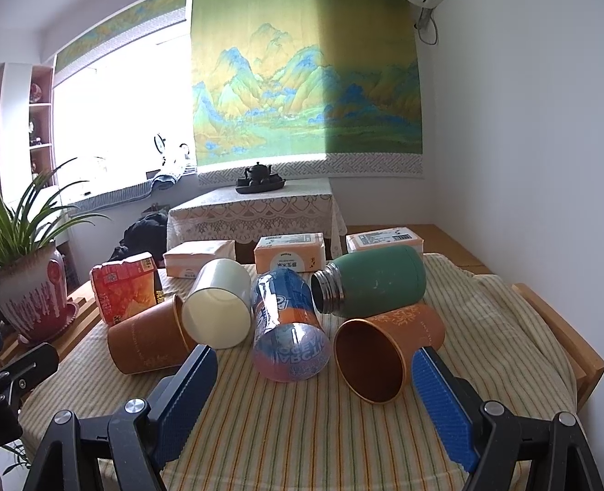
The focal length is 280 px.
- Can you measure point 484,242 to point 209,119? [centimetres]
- 175.7 cm
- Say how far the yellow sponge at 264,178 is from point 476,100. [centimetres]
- can't see any yellow sponge
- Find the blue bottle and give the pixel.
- 289,330
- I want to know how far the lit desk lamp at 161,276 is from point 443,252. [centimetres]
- lit desk lamp not visible
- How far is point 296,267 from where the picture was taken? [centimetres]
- 45.1 cm
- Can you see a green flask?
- yes
